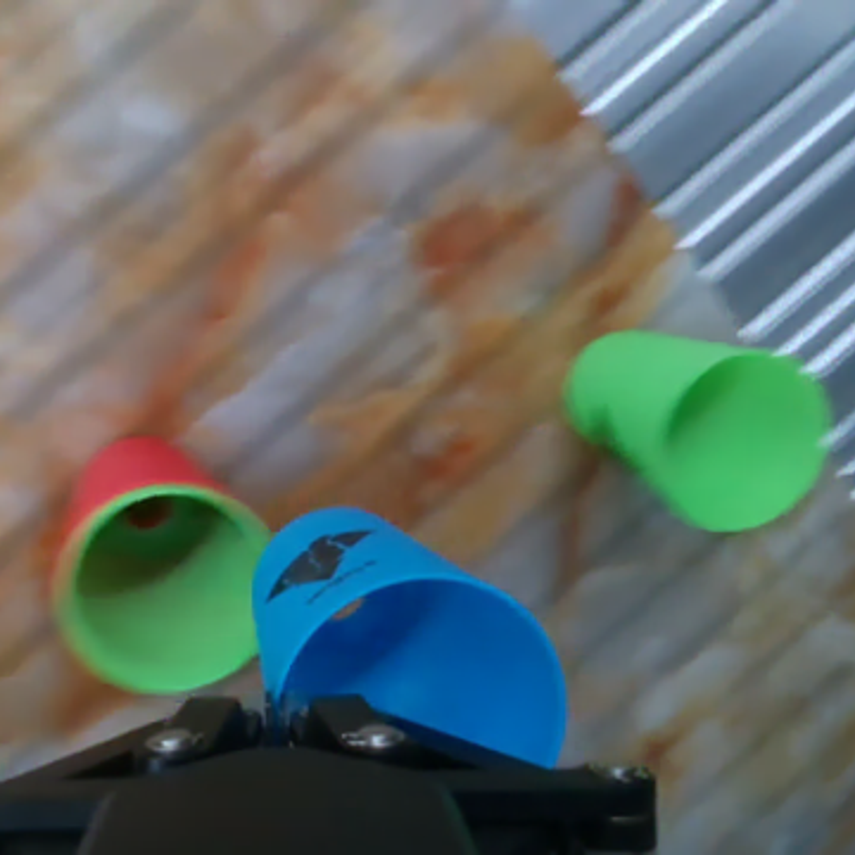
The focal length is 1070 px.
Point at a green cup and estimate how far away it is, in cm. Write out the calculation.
Location: (708, 414)
Edges: (566, 410), (826, 456)
Size in the image = √((826 − 566)² + (456 − 410)²) = 264 px
Physical size ≈ 10.8 cm
Distance from the camera = focal length × physical size ÷ size in the image = 1070 × 10.8 ÷ 264 = 43.8 cm
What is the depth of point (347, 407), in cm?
47.5
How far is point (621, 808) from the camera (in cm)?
12.3
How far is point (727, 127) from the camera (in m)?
0.49
